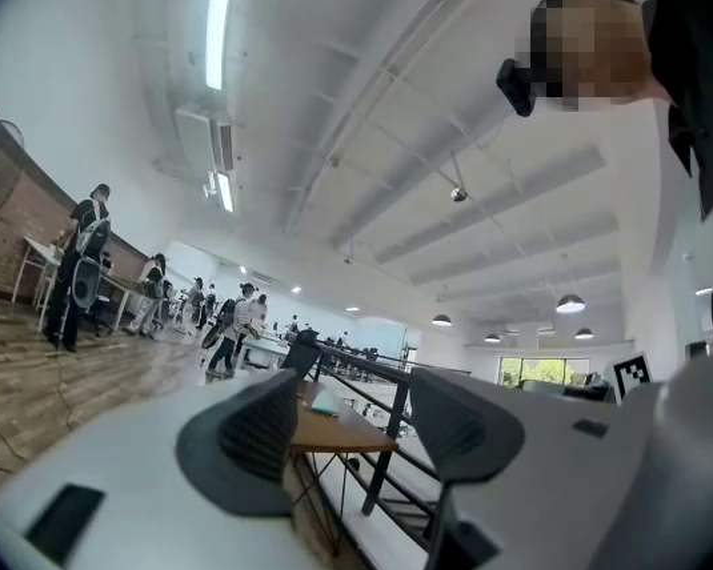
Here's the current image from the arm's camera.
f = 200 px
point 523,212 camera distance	9 feet
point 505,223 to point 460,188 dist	7 feet
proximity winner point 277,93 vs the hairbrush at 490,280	not found
